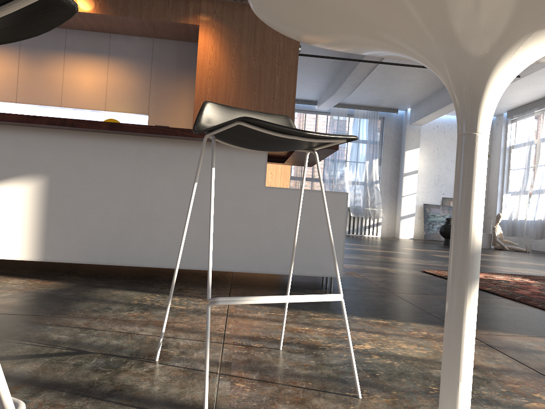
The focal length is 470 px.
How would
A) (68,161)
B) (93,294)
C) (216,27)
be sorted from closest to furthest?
1. (93,294)
2. (68,161)
3. (216,27)

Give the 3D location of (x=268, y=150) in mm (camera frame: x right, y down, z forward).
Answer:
(-74, -197, 1442)

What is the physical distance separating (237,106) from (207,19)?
965 millimetres

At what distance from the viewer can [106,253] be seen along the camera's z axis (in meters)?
2.88

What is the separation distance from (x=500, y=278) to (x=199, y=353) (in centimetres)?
365

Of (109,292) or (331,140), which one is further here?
(109,292)

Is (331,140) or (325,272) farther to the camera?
(325,272)

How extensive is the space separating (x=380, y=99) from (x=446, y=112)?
78.2 inches

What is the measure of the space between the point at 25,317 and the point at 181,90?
13.3 ft

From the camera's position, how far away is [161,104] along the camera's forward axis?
5502 mm

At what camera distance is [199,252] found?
2944 millimetres

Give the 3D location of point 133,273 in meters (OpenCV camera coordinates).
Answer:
(-1.12, 0.42, 3.32)

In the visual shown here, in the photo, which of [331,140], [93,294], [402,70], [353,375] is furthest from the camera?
[402,70]

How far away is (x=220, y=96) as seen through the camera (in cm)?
503

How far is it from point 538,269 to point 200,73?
4869 millimetres

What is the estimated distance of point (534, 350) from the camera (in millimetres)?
1952

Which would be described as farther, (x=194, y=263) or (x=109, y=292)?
(x=194, y=263)

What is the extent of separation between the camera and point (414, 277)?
4.26 meters

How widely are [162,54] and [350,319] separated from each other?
172 inches

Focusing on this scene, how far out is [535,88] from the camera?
450 inches

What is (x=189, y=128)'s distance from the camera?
218 inches

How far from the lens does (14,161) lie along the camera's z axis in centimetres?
282

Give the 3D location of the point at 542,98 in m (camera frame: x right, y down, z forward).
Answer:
(6.50, -3.02, 12.29)
